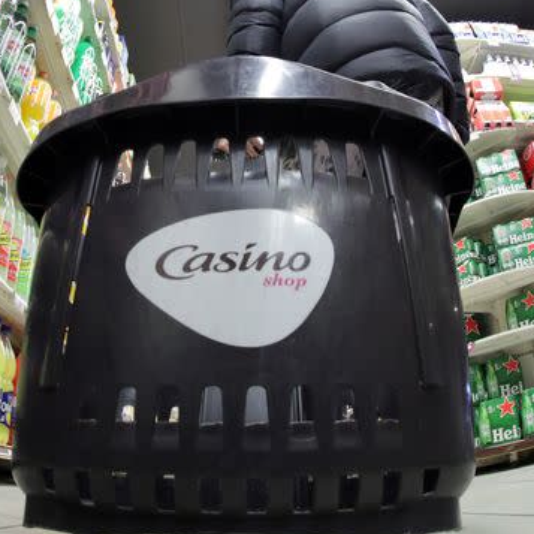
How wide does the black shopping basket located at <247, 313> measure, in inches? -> approximately 16.3 inches
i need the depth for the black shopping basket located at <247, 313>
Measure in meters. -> approximately 0.607 meters
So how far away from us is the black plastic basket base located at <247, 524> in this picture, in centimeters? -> approximately 59.2 centimeters
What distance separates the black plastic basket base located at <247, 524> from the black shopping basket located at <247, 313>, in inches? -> approximately 6.7 inches
